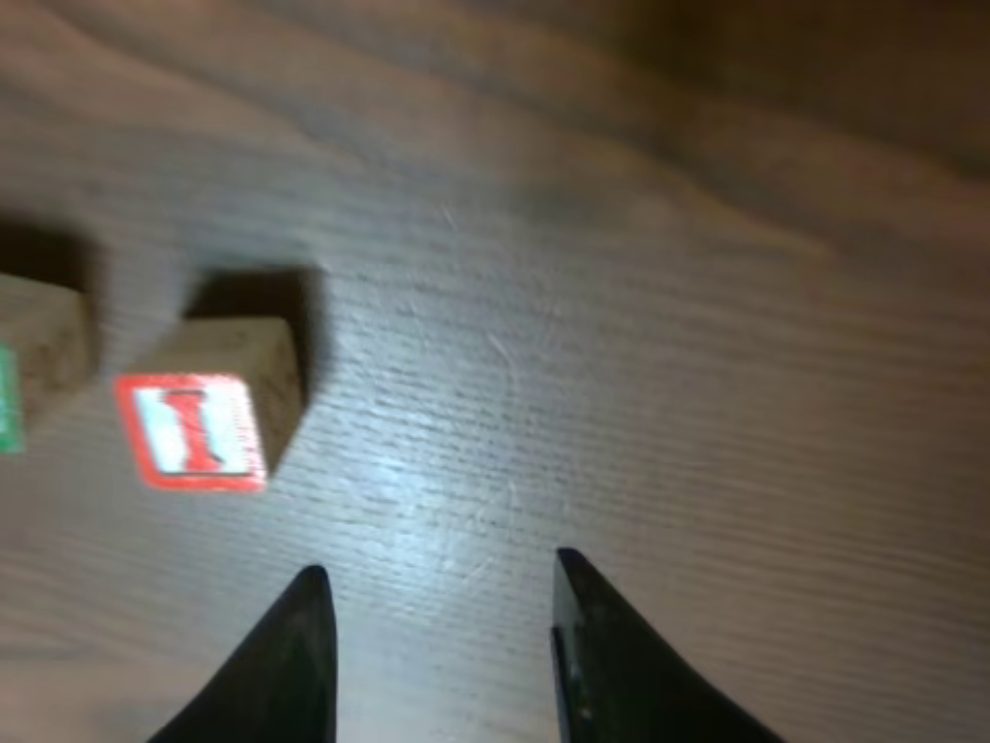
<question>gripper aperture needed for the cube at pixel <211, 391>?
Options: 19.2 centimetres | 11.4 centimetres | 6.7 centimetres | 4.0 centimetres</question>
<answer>4.0 centimetres</answer>
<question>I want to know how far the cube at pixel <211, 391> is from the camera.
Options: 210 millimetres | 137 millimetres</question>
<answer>137 millimetres</answer>
